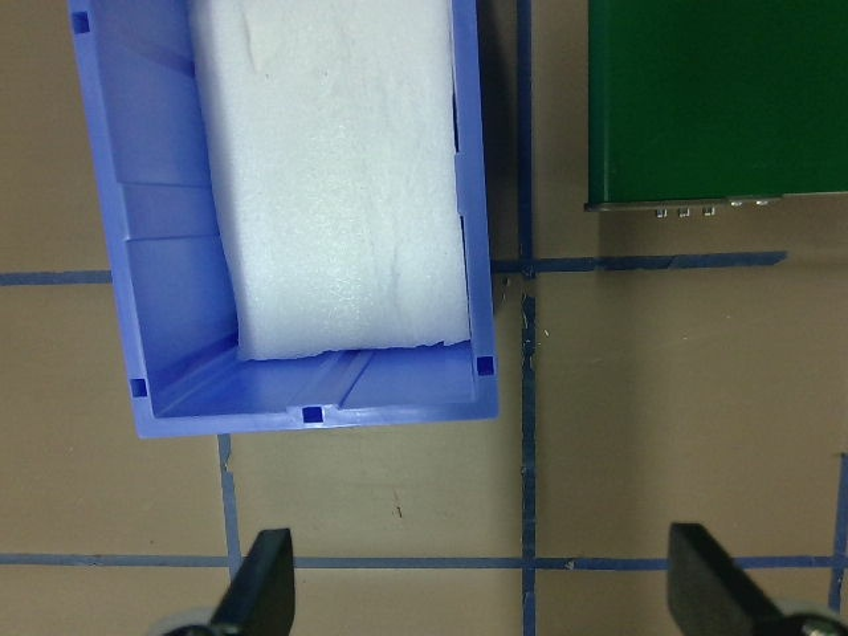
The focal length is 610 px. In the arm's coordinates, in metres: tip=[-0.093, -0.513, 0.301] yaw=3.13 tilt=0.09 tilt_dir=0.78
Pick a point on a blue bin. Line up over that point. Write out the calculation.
Blue bin: pixel (192, 387)
Spot straight below the gripper: (470, 376)
Offset right in the image: about -0.170 m
Offset up in the image: about -0.018 m
Image right, in the arm's axes = (cos(yaw), sin(yaw)) = (cos(3.13), sin(3.13)) = (-1.000, 0.012)
Image up, in the arm's axes = (-sin(yaw), cos(yaw)) = (-0.012, -1.000)
Move = offset right * image right + offset up * image up = -0.170 * (-1.000, 0.012) + (-0.018) * (-0.012, -1.000) = (0.170, 0.016) m
New position = tip + move = (-0.093, -0.513) + (0.170, 0.016) = (0.077, -0.497) m
Distance to move = sqrt(0.170^2 + 0.016^2) = 0.171 m
Lined up before the move (within 0.02 m)? 0.171 >= 0.02, so no
